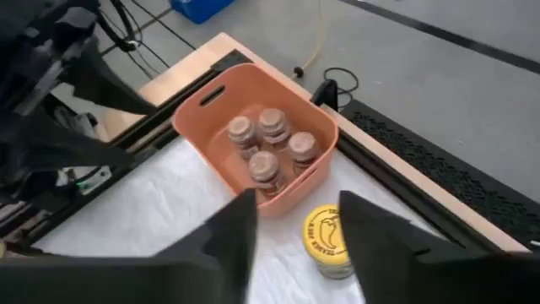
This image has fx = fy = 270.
In this shot, the vertical image direction of the yellow lid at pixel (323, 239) with respect to the tan-lidded jar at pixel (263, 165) is down.
The correct sideways move for the gripper to line up with the yellow lid is to the right.
From the camera's view, the tan-lidded jar is located, with respect to the hand, on the left.
Pushing the tan-lidded jar to the yellow lid moves it, in depth from the camera, closer
